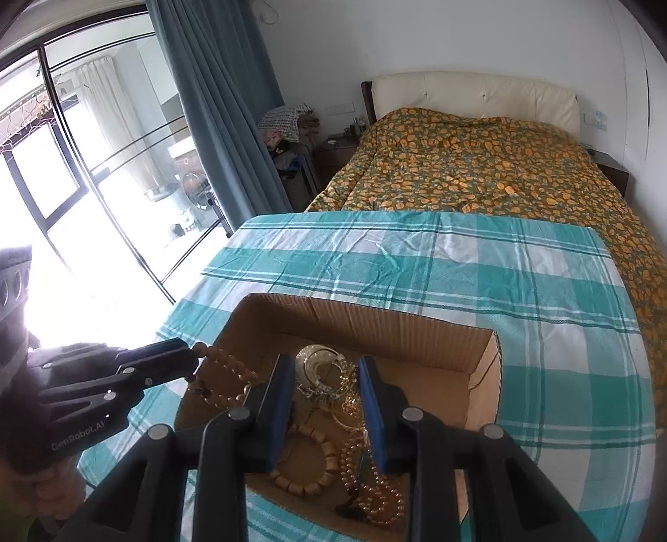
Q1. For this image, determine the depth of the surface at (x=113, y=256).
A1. 1.827m.

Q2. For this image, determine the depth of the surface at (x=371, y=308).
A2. 0.263m.

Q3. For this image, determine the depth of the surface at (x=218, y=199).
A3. 1.655m.

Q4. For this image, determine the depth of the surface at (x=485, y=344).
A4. 0.225m.

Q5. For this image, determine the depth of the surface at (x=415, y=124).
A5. 1.599m.

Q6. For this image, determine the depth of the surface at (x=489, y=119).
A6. 1.446m.

